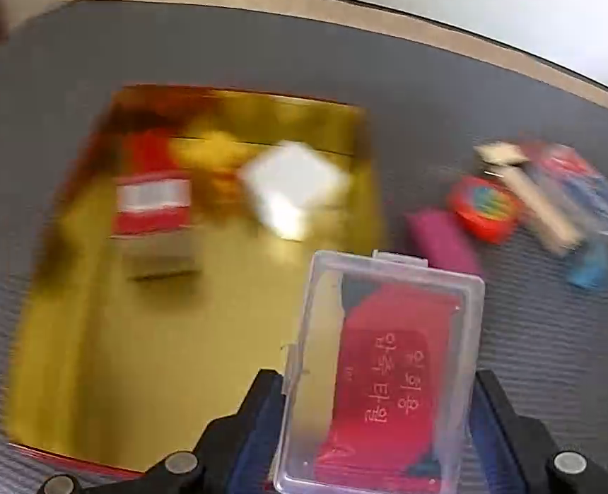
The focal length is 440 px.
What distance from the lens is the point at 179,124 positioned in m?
0.31

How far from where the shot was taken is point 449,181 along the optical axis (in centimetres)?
33.3

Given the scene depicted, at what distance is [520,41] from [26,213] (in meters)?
0.61

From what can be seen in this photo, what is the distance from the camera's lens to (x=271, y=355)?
0.24 metres

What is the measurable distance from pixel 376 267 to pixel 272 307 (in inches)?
5.95

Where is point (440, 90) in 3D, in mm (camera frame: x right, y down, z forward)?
(133, -160, 403)

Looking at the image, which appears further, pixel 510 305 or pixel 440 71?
pixel 440 71

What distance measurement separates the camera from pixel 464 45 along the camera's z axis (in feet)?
1.52

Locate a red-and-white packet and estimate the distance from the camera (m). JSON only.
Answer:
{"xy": [153, 203], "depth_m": 0.236}

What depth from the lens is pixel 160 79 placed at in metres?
0.38

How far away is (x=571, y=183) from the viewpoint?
301 millimetres

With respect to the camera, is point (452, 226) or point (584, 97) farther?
point (584, 97)

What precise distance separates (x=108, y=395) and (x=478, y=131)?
370 millimetres

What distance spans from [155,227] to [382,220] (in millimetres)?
158

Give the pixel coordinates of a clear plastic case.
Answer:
[383, 376]

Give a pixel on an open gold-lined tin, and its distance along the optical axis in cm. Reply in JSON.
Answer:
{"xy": [86, 312], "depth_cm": 24.4}

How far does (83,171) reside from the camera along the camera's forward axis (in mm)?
255

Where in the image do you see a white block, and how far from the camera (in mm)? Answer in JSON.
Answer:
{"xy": [295, 181], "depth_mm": 277}

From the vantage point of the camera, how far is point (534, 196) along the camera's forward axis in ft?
1.01

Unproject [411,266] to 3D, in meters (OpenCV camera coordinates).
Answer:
(0.030, 0.005, 0.118)

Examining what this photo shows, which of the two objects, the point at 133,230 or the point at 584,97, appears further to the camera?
the point at 584,97
